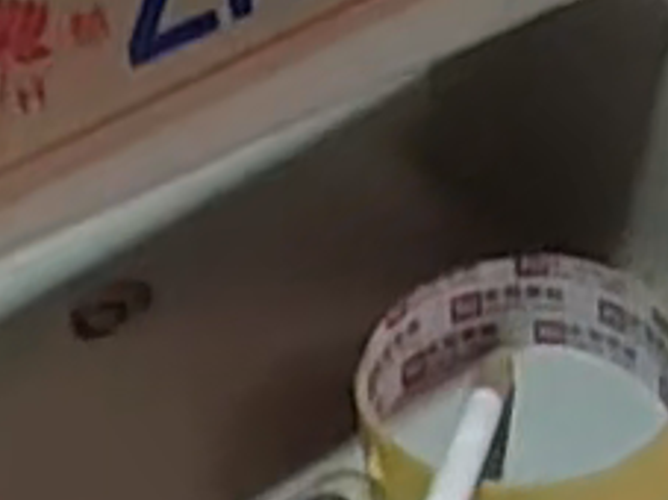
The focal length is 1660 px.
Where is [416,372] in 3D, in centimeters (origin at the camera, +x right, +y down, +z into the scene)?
(2.1, 3.2, 43.0)

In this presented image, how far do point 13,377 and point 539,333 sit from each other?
0.460 ft

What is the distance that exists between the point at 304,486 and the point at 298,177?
11.4cm

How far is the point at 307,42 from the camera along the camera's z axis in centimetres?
31.5

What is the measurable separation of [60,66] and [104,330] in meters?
0.184

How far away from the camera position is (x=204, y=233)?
48.5cm

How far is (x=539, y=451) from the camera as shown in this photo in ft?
1.350

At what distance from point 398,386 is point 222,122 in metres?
0.132

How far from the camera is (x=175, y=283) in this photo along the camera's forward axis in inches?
18.55

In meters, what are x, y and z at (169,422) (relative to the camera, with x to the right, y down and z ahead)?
(-0.042, 0.045, 0.435)

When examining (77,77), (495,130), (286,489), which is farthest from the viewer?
(495,130)

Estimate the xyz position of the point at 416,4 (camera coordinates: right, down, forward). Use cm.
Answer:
(1.6, -4.8, 32.6)

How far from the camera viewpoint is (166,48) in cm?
29.7

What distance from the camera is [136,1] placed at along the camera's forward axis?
288 millimetres

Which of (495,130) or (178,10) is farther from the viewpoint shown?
(495,130)

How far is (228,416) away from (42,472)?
4.9cm

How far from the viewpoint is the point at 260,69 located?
312mm

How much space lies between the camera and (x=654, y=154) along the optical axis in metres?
0.415

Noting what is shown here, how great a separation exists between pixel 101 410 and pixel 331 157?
0.108 m

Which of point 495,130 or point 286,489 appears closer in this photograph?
point 286,489

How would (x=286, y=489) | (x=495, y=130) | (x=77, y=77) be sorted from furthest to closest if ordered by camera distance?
(x=495, y=130)
(x=286, y=489)
(x=77, y=77)

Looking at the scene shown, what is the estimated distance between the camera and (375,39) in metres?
0.324

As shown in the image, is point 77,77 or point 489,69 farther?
point 489,69
